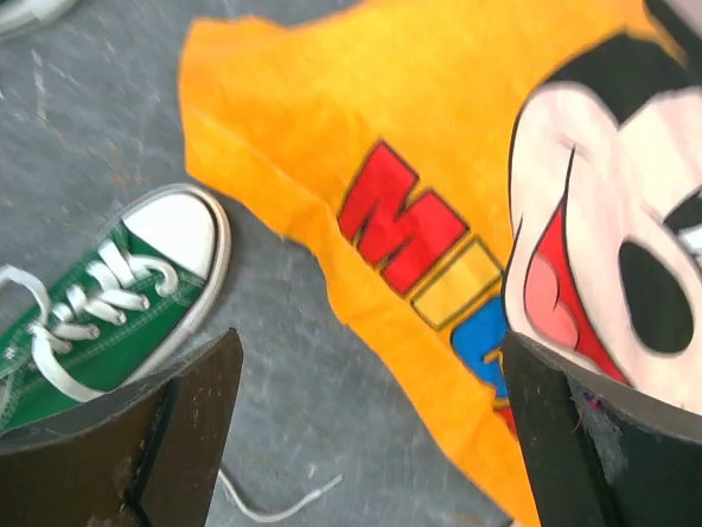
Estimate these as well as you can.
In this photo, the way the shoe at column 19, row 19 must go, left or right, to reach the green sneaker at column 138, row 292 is right.
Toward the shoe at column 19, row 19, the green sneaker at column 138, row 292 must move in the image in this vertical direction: up.
